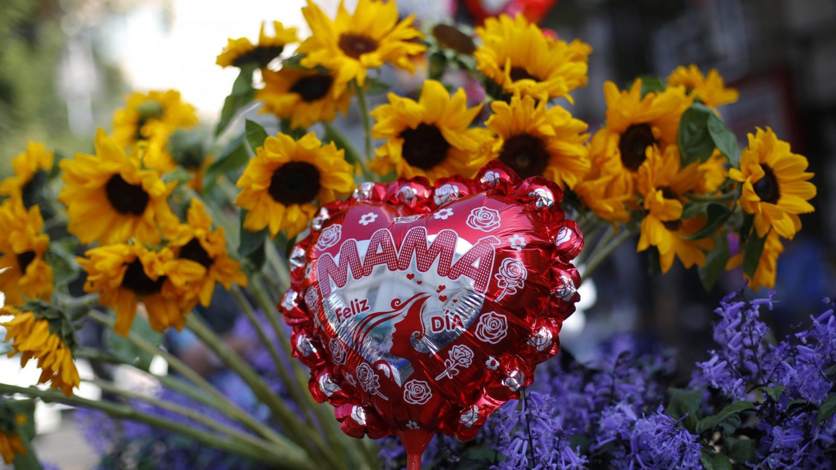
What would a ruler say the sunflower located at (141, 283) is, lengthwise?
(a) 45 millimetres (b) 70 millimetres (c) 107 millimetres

c

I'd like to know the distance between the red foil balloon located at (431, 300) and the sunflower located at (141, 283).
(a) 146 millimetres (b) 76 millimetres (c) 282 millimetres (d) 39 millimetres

c

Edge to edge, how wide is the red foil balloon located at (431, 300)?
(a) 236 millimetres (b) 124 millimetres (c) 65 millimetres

a

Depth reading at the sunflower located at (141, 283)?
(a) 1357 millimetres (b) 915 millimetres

b

